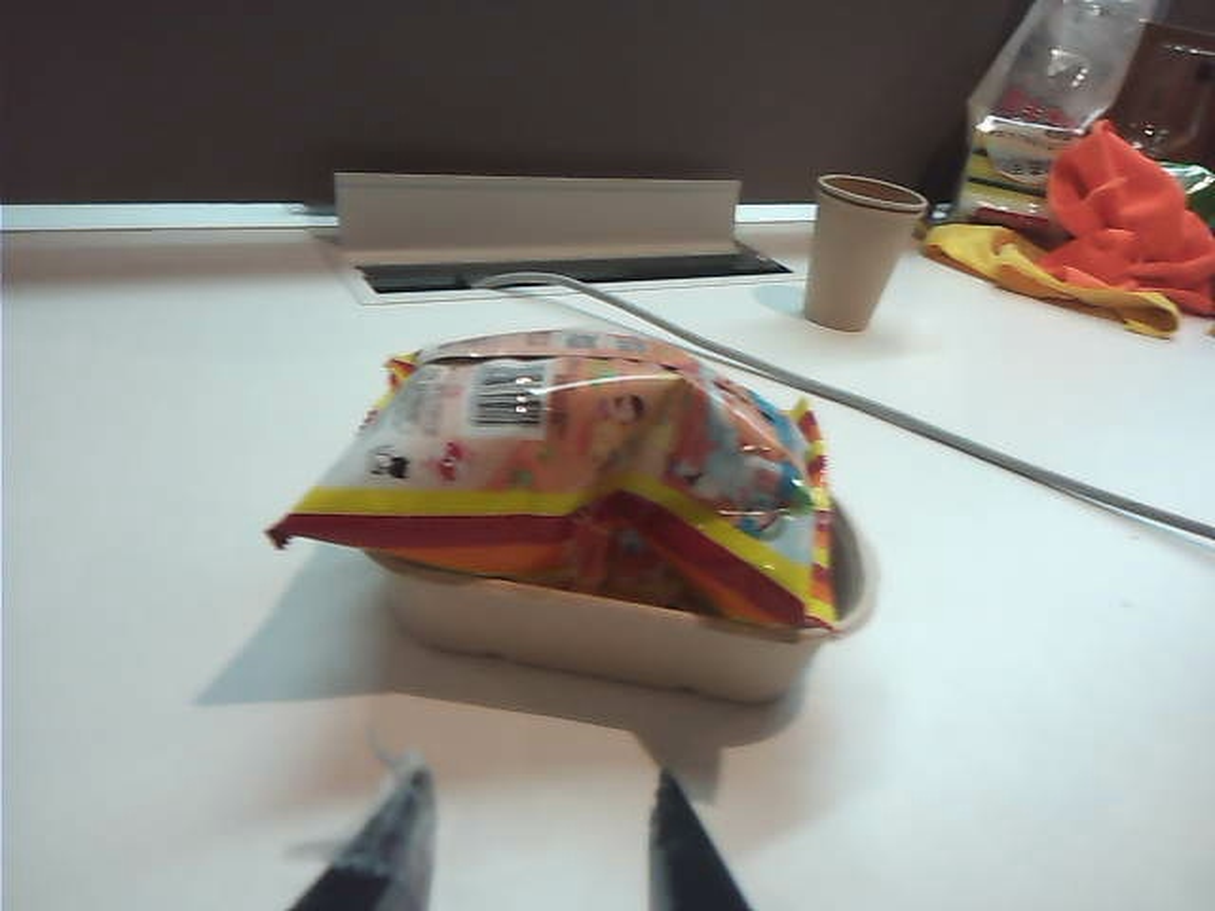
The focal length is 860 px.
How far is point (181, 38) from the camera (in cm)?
55.7
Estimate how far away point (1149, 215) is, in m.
0.816
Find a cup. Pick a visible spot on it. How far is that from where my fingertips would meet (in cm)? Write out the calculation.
Where the fingertips would meet: at (539, 803), depth ≈ 9.5 cm
Cup: at (866, 219), depth ≈ 60.9 cm
Ahead = object depth − fingertip depth = 60.9 − 9.5 = 51.4 cm
Right of the fingertips ≈ 18.0 cm
Down from the fingertips ≈ -20.6 cm
Total distance = √(ahead² + right² + down²) = √(51.4² + 18.0² + (-20.6)²) = 58.2 cm
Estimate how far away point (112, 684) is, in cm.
27.8
